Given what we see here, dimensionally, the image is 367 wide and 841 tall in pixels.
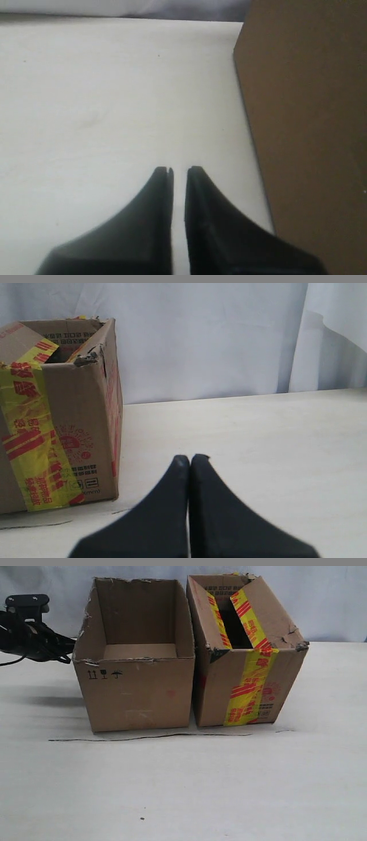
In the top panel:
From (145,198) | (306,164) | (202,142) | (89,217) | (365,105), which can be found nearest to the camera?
(145,198)

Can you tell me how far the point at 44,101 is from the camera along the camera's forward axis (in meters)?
0.247

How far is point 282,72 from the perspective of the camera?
0.598ft

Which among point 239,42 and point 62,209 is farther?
point 239,42

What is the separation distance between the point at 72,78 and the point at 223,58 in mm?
144

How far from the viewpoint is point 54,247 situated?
0.645ft

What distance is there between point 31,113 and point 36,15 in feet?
0.377

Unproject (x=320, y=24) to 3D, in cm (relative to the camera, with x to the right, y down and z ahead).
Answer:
(6.9, -5.0, 14.1)

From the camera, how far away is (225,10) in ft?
0.998

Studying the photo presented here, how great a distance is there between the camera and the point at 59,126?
0.237 m

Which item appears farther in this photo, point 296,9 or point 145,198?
point 296,9

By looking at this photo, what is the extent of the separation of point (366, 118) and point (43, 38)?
0.277 m

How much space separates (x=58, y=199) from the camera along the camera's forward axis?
0.692ft

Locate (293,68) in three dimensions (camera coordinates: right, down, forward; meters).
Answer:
(0.066, -0.033, 0.169)

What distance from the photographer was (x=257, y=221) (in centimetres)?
21.0

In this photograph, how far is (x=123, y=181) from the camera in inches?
8.63

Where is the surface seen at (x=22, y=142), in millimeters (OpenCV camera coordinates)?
(-129, 15, 229)

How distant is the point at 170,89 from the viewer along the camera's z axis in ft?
0.849

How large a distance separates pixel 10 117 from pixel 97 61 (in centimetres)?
8.8

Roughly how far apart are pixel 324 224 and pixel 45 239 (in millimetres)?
179

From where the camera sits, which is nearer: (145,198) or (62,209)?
(145,198)

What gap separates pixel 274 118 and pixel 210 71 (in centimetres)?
9.4

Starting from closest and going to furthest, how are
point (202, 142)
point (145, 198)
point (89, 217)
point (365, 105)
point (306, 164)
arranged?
1. point (145, 198)
2. point (365, 105)
3. point (306, 164)
4. point (89, 217)
5. point (202, 142)
